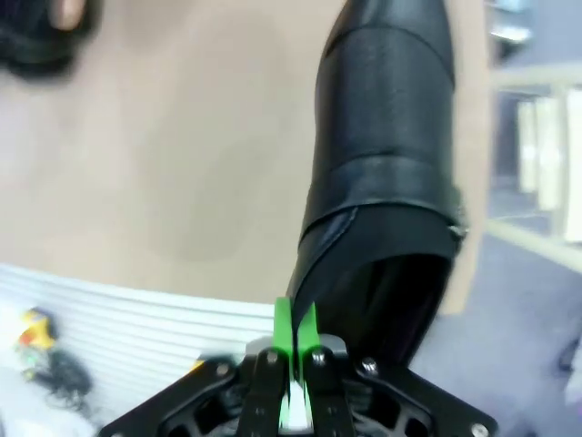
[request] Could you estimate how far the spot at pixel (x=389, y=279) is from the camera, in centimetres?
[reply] Close to 14.2cm.
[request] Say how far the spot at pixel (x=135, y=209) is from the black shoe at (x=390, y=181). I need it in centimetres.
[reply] Looks like 35.0cm.
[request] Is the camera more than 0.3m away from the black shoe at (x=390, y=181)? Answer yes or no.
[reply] No
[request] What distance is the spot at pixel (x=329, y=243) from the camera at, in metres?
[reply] Somewhere near 0.115m.
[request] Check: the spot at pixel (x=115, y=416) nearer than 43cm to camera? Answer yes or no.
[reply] No
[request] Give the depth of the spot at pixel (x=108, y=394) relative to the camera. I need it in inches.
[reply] Roughly 27.7in from the viewpoint.
